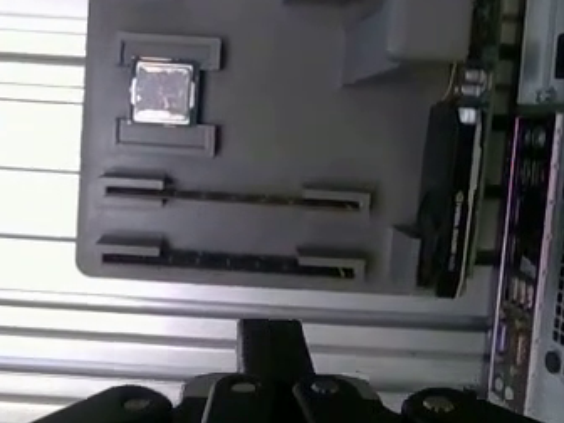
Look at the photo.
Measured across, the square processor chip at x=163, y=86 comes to 0.033 m.
